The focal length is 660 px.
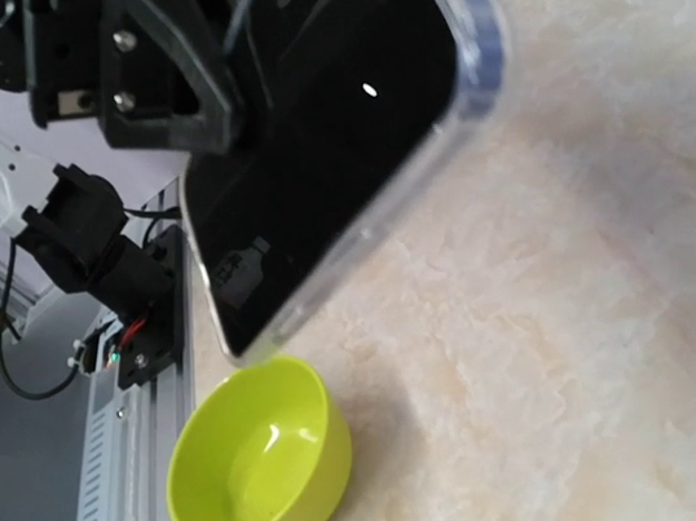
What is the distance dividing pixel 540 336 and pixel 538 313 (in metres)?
0.015

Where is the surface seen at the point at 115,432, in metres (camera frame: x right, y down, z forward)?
(-0.189, 0.141, 0.511)

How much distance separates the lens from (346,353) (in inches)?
16.26

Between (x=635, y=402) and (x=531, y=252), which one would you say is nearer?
(x=635, y=402)

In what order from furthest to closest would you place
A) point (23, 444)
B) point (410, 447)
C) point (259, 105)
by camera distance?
point (23, 444) > point (410, 447) > point (259, 105)

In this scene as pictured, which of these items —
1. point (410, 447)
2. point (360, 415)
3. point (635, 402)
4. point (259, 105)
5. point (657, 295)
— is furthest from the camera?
point (360, 415)

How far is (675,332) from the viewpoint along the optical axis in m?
0.288

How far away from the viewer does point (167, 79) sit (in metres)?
0.208

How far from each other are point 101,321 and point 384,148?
60.6cm

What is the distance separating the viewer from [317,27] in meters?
0.131

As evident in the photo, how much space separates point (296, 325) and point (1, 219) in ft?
1.338

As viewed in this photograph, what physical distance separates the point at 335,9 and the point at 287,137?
0.115 ft

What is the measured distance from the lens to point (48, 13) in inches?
7.80

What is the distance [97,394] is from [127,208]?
30.0 cm

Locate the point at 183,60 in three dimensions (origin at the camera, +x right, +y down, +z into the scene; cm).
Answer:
(-4.5, -5.6, 17.6)

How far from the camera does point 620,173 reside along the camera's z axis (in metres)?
0.368

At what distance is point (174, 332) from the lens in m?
0.535

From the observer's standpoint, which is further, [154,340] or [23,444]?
[23,444]

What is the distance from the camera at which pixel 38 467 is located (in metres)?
0.553

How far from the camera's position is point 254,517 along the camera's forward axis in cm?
35.6

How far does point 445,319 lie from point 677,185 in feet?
0.491

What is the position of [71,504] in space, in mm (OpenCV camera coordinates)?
(-221, 197, 485)

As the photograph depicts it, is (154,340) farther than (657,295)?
Yes
